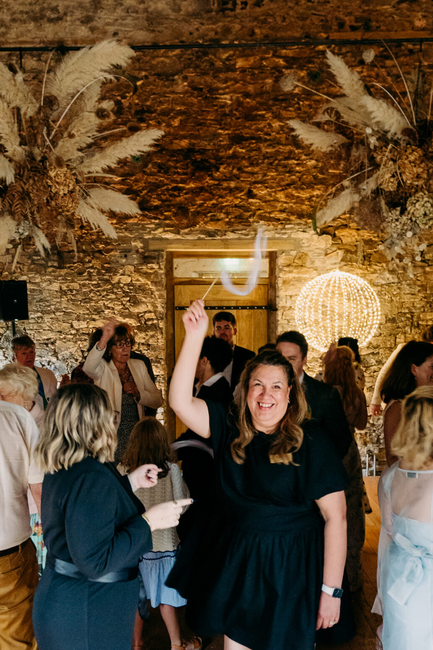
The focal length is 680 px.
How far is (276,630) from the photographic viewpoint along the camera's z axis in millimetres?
2347

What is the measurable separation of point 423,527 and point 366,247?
5.97 m

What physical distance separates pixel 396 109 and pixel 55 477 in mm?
3350

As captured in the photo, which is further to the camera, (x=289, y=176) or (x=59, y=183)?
(x=289, y=176)

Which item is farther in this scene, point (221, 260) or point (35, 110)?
point (221, 260)

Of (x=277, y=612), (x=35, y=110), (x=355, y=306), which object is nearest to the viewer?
(x=277, y=612)

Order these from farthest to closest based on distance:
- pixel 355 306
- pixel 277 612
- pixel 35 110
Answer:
pixel 355 306 → pixel 35 110 → pixel 277 612

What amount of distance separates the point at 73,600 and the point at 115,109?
22.7 ft

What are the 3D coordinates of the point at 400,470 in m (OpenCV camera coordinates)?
(0.68, 0.54, 2.47)

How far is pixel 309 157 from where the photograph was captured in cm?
795

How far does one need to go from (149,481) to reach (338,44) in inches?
167

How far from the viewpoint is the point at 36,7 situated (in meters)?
7.82

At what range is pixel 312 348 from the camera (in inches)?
307

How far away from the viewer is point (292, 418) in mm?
2445

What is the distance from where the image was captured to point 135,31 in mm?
7860

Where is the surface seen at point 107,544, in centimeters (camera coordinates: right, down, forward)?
(-32, 64, 193)

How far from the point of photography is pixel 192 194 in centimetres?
800

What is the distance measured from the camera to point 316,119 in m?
4.22

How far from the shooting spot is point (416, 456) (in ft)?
7.61

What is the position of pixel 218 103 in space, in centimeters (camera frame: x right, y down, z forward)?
(2, -250, 795)

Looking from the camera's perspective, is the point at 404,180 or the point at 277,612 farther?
the point at 404,180

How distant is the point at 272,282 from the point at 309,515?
587 cm

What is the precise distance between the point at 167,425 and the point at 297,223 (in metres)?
2.82
